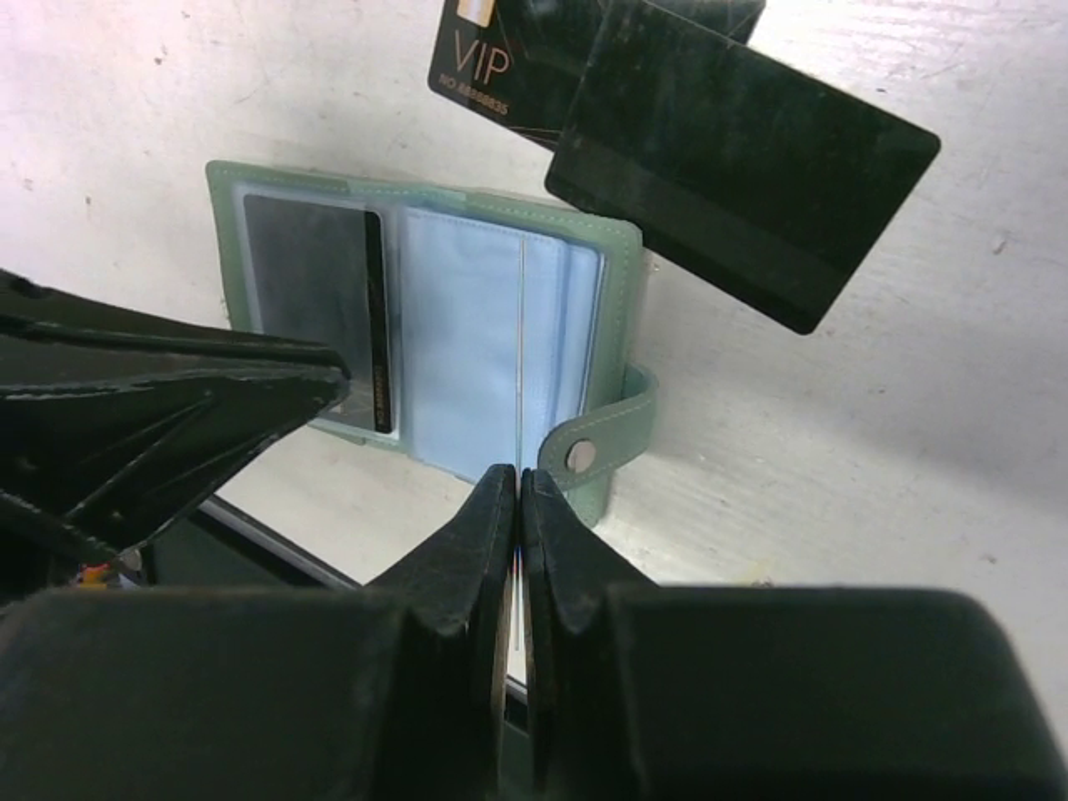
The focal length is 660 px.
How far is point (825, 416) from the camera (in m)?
0.175
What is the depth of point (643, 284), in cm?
18.7
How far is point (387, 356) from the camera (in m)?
0.234
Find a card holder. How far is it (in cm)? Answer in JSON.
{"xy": [509, 292], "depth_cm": 20.1}
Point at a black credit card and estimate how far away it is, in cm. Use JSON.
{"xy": [758, 176], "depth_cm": 16.1}
